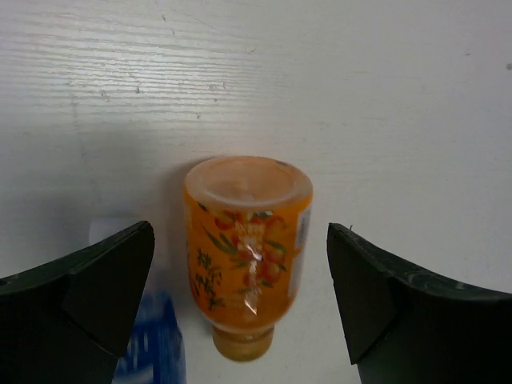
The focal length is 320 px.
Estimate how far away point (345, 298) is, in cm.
11.8
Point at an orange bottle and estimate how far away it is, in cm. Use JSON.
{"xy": [246, 256], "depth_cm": 13.9}
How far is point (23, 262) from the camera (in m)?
0.168
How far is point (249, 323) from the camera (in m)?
0.158
